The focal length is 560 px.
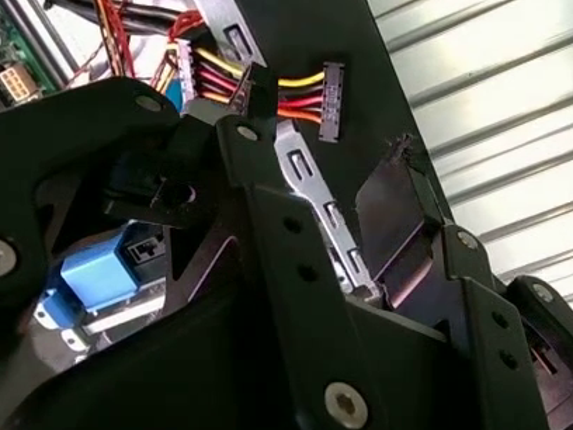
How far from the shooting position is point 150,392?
6.3cm

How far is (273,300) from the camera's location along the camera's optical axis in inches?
2.89

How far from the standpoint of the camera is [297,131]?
0.19 meters

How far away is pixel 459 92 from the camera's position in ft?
1.17

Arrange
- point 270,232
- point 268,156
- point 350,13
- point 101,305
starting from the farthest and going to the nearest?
point 101,305
point 350,13
point 268,156
point 270,232

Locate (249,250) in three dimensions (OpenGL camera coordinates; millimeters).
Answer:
(-5, -5, -84)

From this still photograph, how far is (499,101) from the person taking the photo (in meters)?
0.36

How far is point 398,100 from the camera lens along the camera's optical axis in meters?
0.18

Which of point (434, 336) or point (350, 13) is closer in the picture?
point (434, 336)

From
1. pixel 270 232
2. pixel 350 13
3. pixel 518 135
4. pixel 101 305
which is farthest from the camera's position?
pixel 518 135

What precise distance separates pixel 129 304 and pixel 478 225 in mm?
263

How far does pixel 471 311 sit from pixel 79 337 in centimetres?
20.4

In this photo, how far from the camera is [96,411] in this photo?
0.06 meters

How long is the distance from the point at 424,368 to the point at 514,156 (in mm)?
328

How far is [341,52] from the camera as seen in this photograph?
171mm

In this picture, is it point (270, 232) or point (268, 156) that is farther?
point (268, 156)

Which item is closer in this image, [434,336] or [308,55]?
[434,336]

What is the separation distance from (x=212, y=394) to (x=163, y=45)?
0.30 m

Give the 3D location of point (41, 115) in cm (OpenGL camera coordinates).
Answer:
(-4.0, 1.6, -9.0)

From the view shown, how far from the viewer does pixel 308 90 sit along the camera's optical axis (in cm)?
16.9

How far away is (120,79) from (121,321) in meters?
0.17

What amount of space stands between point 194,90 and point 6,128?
0.324 feet

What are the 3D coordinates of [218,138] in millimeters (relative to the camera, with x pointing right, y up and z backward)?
(-13, 15, -108)
